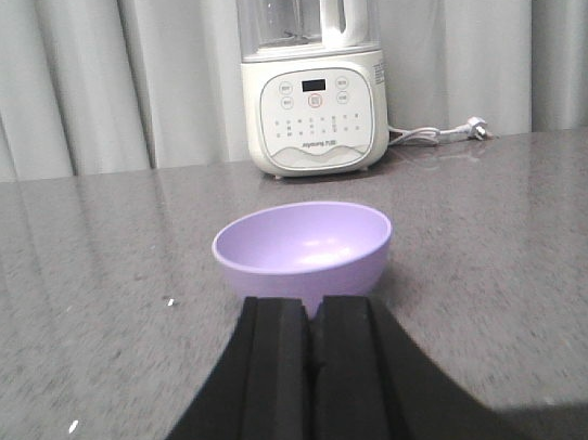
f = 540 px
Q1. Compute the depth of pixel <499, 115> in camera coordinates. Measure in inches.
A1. 34.2 inches

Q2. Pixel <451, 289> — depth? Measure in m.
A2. 0.411 metres

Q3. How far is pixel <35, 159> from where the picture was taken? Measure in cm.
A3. 92.4 centimetres

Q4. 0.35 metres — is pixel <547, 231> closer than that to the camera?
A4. no

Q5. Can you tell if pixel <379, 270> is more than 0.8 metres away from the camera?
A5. no

